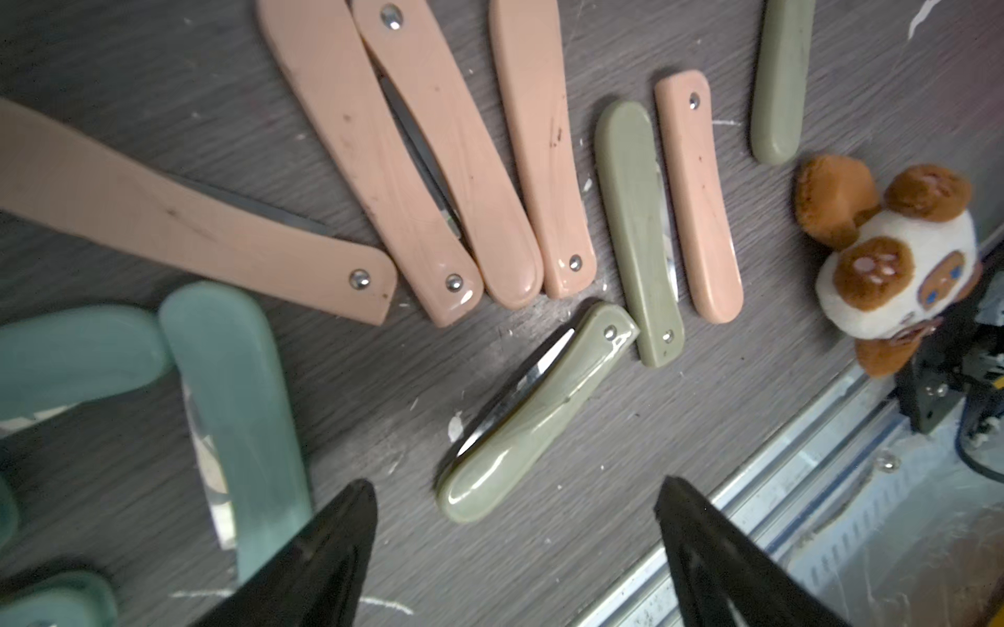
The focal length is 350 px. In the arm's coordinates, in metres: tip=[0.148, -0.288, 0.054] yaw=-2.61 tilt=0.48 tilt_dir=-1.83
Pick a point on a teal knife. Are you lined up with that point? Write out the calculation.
Teal knife: at (233, 391)
Going straight down, the gripper lands at: (473, 431)
Offset right in the picture ≈ -0.070 m
Offset up in the picture ≈ 0.026 m
Picture right, in the arm's axes = (cos(yaw), sin(yaw)) = (cos(-2.61), sin(-2.61)) = (-0.862, -0.507)
Picture up, in the arm's axes = (-sin(yaw), cos(yaw)) = (0.507, -0.862)
Move = offset right × picture right + offset up × picture up = -0.070 × (-0.862, -0.507) + 0.026 × (0.507, -0.862) = (0.074, 0.013) m
Target = tip + move = (0.148, -0.288) + (0.074, 0.013) = (0.222, -0.275) m
Length of the move = √(0.074² + 0.013²) = 0.075 m
Lined up (within 0.02 m)? 0.075 ≥ 0.02, so no
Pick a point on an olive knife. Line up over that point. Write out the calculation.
Olive knife: at (537, 413)
Going straight down, the gripper lands at: (473, 431)
Offset right in the picture ≈ 0.024 m
Offset up in the picture ≈ 0.005 m
Picture right, in the arm's axes = (cos(yaw), sin(yaw)) = (cos(-2.61), sin(-2.61)) = (-0.862, -0.507)
Picture up, in the arm's axes = (-sin(yaw), cos(yaw)) = (0.507, -0.862)
Move = offset right × picture right + offset up × picture up = 0.024 × (-0.862, -0.507) + 0.005 × (0.507, -0.862) = (-0.018, -0.016) m
Target = tip + move = (0.148, -0.288) + (-0.018, -0.016) = (0.130, -0.304) m
Length of the move = √((-0.018)² + (-0.016)²) = 0.024 m
Already lined up (within 0.02 m)? 0.024 ≥ 0.02, so no
